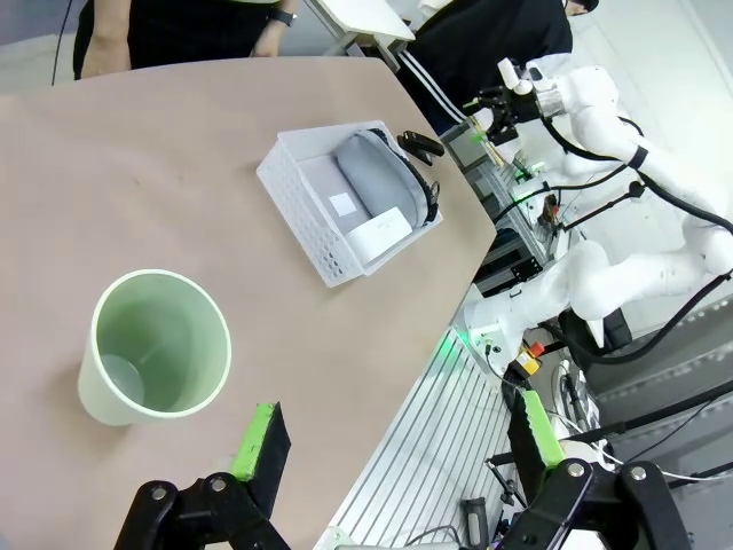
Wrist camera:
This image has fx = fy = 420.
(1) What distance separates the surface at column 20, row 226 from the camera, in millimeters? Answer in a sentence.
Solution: The depth is 288 millimetres.
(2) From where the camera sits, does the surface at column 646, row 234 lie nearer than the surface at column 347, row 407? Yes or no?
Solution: No.
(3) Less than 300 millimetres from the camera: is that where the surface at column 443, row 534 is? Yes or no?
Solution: No.
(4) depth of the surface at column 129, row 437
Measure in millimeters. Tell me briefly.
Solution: Maybe 306 millimetres.
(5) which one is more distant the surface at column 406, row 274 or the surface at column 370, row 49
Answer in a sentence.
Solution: The more distant is the surface at column 370, row 49.
